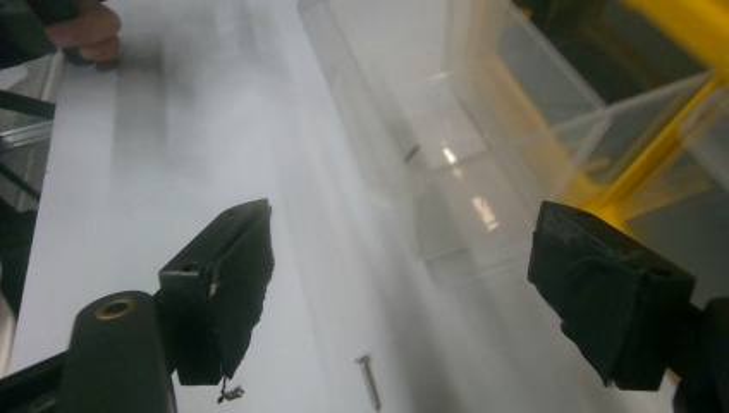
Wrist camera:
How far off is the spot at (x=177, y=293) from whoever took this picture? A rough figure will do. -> 6 cm
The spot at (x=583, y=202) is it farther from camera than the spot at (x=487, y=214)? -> Yes
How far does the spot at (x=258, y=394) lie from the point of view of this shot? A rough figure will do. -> 18 cm
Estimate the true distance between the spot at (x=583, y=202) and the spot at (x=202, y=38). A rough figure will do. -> 32 cm
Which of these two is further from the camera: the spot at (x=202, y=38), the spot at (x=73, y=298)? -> The spot at (x=202, y=38)
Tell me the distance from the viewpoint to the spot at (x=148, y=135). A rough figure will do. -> 27 cm
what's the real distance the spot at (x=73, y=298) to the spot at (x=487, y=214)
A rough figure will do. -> 23 cm
